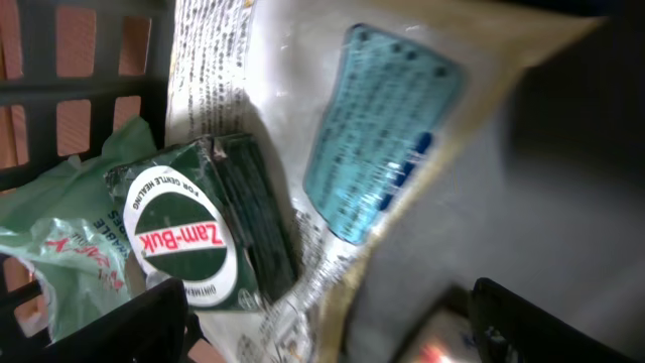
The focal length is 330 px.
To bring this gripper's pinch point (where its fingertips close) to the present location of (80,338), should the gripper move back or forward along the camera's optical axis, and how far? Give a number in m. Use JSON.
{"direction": "back", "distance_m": 0.034}

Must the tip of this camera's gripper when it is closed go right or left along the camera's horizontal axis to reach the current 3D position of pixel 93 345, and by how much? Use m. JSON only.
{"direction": "left", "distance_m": 0.042}

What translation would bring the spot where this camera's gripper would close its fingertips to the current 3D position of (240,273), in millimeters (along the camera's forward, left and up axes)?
(20, 29, 1)

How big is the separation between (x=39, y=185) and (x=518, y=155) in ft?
0.611

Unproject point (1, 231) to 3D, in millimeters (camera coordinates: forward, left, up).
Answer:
(118, 117, -18)

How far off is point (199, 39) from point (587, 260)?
0.168m

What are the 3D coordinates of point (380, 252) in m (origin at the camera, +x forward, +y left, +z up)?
(0.159, -0.027, -0.034)

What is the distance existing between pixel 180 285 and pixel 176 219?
0.032m

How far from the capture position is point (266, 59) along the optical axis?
0.113m

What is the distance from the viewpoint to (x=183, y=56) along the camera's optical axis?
129 mm

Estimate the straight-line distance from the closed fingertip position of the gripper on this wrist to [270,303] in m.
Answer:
0.033

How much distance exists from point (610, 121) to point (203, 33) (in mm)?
142

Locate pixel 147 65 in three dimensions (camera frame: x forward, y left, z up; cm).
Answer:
(14.7, 8.0, 5.3)

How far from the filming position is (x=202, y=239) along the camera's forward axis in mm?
117

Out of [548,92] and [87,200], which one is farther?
[87,200]

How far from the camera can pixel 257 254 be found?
11.7 centimetres

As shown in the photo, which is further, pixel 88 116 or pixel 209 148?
pixel 88 116

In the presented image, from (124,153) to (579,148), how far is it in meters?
0.184

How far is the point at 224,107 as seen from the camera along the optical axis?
12.7cm

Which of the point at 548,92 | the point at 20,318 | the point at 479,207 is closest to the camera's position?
the point at 548,92

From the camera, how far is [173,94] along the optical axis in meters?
0.138

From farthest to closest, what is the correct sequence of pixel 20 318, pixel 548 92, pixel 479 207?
pixel 20 318 → pixel 479 207 → pixel 548 92

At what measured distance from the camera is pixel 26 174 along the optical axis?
129 millimetres

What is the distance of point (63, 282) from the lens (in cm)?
14.3

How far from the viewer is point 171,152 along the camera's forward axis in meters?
0.110

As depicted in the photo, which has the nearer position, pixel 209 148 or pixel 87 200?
pixel 209 148

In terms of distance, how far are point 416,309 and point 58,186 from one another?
16.8 centimetres
